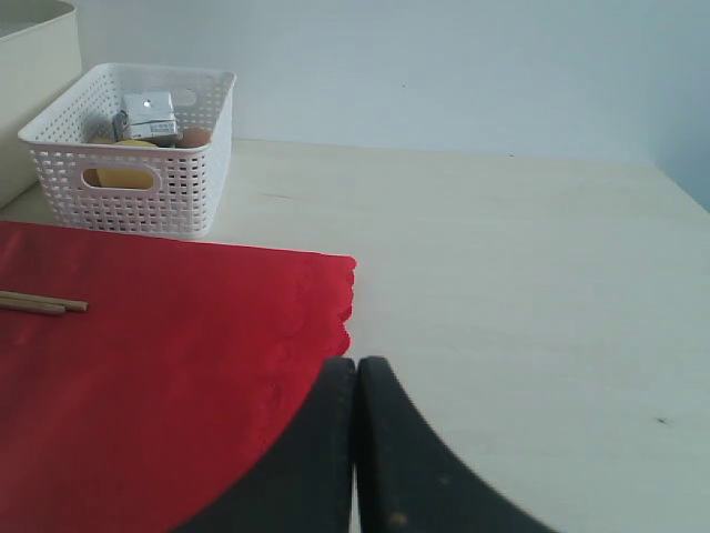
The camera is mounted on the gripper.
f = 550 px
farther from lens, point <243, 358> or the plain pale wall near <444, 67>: plain pale wall near <444, 67>
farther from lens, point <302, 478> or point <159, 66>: point <159, 66>
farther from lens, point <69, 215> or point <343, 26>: point <343, 26>
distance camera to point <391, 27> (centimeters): 60.6
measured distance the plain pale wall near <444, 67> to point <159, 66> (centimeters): 32.6
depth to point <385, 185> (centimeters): 60.4
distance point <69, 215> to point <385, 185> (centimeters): 31.1
